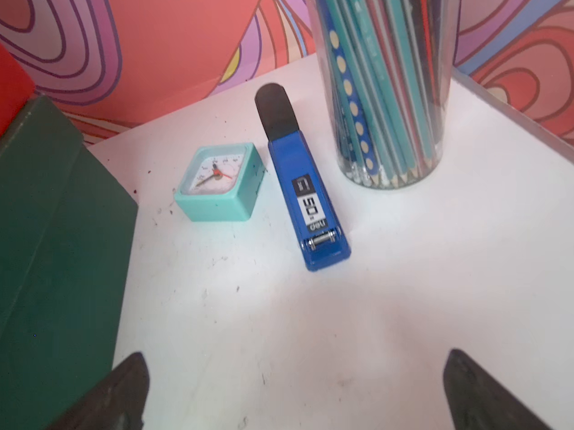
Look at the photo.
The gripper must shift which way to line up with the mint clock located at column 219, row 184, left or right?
left
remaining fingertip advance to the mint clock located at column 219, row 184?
roughly 16.3 centimetres
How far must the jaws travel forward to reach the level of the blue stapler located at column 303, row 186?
roughly 12.5 centimetres
